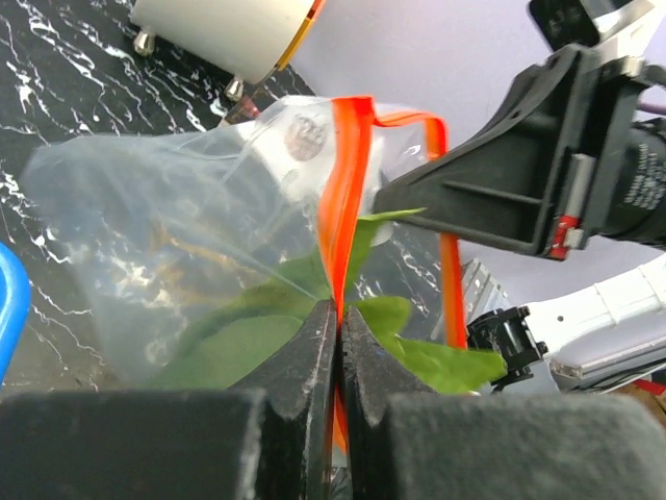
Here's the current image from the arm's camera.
Which sits in front relative to the camera, the point at (9, 377) or the point at (594, 203)?
the point at (594, 203)

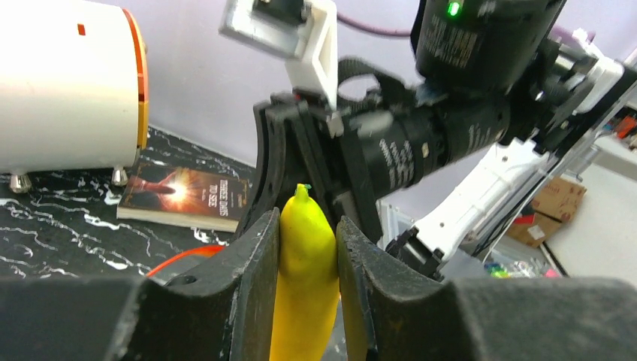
Which sits in front relative to the camera, the point at (248, 180) or the point at (140, 73)?
the point at (140, 73)

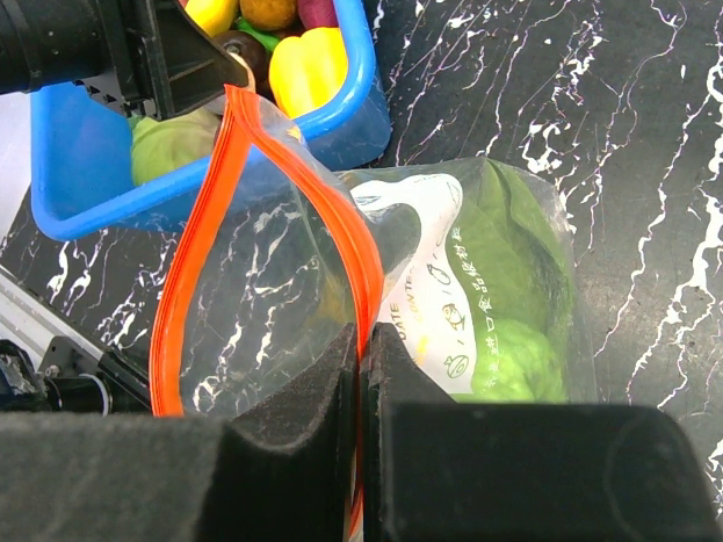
Which sits in front relative to the camera, the point at (630, 313) or the point at (544, 462)?
the point at (544, 462)

